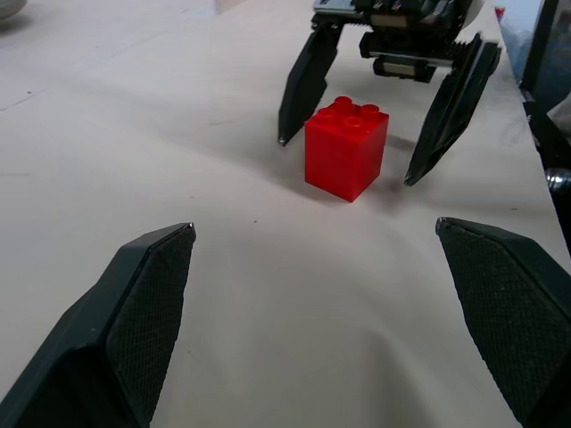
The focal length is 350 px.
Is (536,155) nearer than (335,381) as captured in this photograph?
No

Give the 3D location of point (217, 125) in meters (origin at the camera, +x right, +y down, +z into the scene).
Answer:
(-0.046, -0.061, 0.236)

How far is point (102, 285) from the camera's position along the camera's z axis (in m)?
0.065

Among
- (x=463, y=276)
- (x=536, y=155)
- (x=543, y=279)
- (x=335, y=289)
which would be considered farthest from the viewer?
(x=536, y=155)

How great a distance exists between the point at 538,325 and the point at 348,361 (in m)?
0.068

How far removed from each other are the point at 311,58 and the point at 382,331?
15.2 centimetres

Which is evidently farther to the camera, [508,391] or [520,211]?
[520,211]

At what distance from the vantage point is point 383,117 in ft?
0.565

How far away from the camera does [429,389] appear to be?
111 millimetres

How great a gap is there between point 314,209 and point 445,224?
85 millimetres

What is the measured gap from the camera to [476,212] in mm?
174

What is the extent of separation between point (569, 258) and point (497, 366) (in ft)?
0.362

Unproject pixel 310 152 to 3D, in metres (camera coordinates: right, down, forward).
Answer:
(0.012, -0.032, 0.179)

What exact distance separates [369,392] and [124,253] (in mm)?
86

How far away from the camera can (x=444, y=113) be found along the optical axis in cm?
15.9

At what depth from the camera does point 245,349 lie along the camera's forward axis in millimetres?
117

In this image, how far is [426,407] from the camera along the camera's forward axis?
0.351 ft

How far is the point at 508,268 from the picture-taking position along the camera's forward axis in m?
0.070

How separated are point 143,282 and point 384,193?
0.146 metres

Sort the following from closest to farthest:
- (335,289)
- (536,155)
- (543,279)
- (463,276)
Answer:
1. (543,279)
2. (463,276)
3. (335,289)
4. (536,155)

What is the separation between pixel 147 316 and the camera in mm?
68

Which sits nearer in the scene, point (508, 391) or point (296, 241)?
point (508, 391)

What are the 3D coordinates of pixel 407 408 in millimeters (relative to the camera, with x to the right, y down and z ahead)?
(37, 60, 107)
